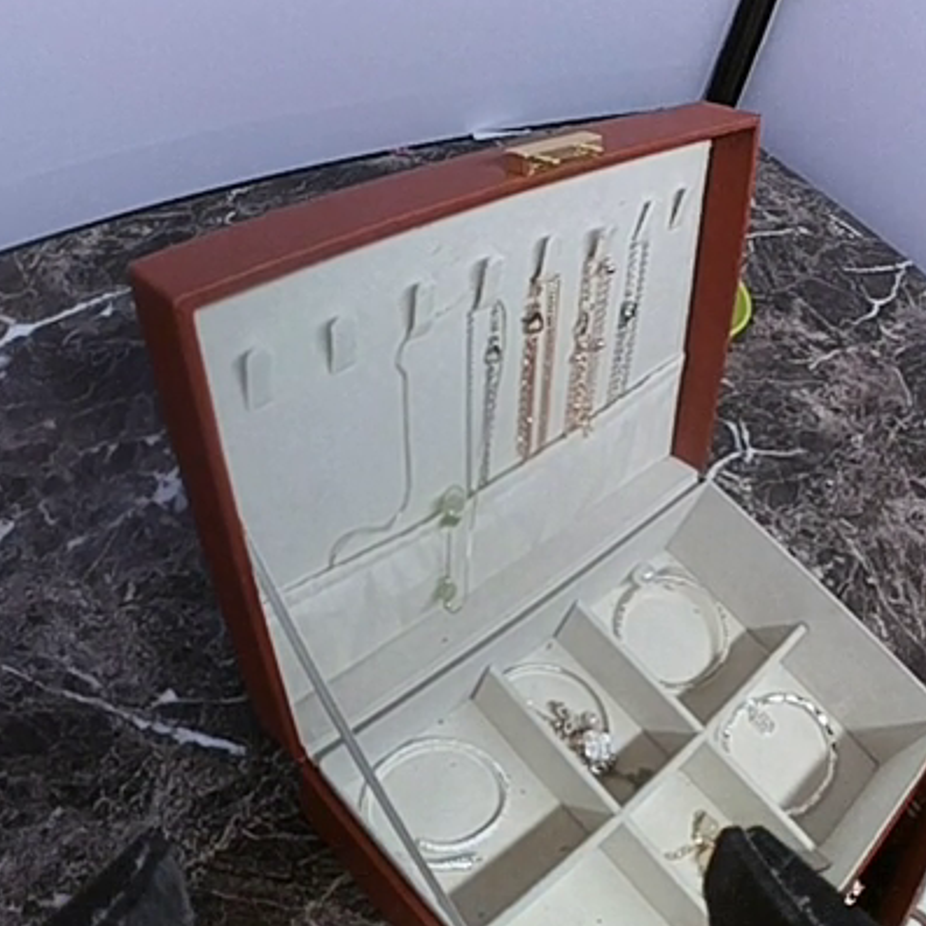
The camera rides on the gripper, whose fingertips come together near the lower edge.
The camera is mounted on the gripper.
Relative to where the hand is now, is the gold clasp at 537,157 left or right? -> right
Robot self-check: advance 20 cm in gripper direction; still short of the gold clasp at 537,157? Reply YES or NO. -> NO
